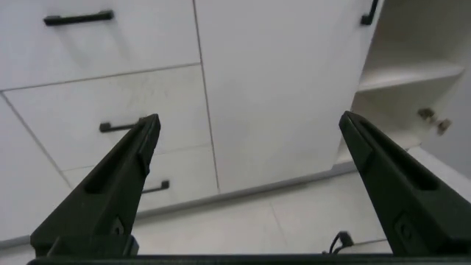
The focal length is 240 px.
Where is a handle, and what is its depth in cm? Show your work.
Pixel: (53, 20)
Opposite edges: (44, 21), (113, 14)
Span in pixels = sqrt((113 - 44)^2 + (21 - 14)^2) = 69 px
Physical span: about 10.6 cm
Depth = focal length * physical span / span in pixels = 240 * 10.6 / 69 = 36.9 cm
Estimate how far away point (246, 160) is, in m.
0.683
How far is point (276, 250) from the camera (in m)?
0.717
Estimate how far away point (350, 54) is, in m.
0.552
